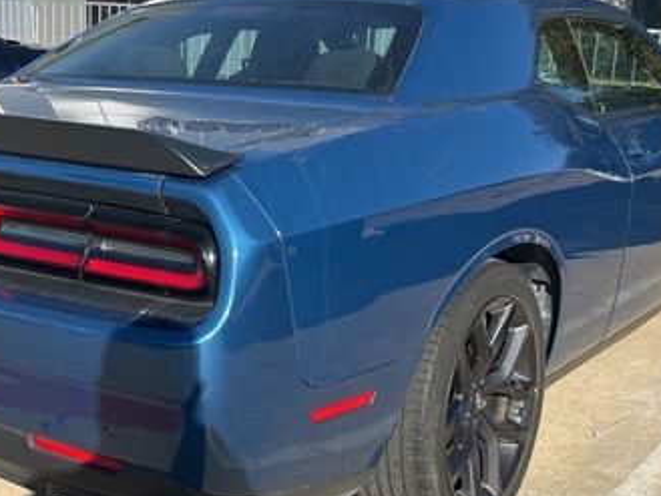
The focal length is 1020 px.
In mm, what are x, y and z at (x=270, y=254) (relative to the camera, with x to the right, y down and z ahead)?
(-122, 12, 2043)

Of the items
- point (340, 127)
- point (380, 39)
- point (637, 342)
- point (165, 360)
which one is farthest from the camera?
point (637, 342)

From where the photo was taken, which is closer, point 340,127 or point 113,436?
point 113,436

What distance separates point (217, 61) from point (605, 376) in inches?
89.5

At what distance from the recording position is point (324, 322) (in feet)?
7.13

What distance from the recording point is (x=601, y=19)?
4.08m

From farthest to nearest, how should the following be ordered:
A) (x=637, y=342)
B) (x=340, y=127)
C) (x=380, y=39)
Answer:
(x=637, y=342) > (x=380, y=39) > (x=340, y=127)

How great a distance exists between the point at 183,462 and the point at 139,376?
7.9 inches

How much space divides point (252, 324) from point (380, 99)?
1068mm

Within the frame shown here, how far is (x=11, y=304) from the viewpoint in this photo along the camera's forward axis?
220 cm

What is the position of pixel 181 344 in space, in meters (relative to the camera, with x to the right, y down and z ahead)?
(-0.29, 0.19, 1.99)

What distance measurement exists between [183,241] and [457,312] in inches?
34.9

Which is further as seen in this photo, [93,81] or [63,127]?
[93,81]

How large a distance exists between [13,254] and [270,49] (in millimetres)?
1348

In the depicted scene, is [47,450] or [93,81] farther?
[93,81]

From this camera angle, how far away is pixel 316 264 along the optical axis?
2.14 meters

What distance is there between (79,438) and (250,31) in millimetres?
1742

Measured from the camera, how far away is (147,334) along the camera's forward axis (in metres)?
2.03

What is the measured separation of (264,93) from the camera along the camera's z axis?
10.1 ft

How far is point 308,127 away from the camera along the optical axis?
2536 millimetres

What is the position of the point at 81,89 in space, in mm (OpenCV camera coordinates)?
(-814, -520, 3270)

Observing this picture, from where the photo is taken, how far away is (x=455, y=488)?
9.48ft

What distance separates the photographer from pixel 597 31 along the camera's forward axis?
4.03 metres
